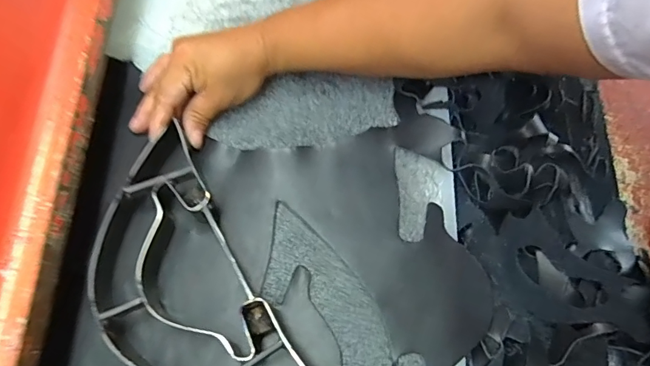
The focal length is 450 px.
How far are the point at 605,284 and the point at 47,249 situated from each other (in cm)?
42.3

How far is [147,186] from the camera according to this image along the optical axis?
38.5 cm

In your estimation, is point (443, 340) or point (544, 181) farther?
point (544, 181)

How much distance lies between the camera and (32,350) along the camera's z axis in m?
0.32

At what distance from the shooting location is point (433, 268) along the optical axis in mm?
367

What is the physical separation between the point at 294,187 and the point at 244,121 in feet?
0.29

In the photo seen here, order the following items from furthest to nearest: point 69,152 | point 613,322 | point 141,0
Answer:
point 141,0 → point 69,152 → point 613,322

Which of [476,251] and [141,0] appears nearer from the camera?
[476,251]

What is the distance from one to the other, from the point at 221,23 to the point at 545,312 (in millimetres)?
416

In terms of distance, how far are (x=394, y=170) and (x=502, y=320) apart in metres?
0.15

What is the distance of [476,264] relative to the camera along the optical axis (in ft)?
1.20

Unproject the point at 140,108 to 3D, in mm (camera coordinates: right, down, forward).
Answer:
(-170, -68, 428)

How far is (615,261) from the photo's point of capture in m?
0.37

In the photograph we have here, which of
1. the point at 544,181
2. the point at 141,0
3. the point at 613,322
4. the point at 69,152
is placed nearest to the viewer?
the point at 613,322

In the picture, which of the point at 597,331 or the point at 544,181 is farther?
the point at 544,181

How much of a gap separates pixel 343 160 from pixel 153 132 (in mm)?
168

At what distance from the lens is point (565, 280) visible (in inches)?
14.49

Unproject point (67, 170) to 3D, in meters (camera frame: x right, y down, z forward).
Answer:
(-0.200, -0.009, 0.360)

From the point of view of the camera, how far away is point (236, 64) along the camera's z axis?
39.7 centimetres

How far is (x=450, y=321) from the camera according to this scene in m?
0.35

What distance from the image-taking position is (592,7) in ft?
0.85

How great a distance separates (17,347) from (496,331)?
1.141 ft

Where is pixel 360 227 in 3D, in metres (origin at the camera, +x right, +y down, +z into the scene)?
(0.030, 0.039, 0.386)
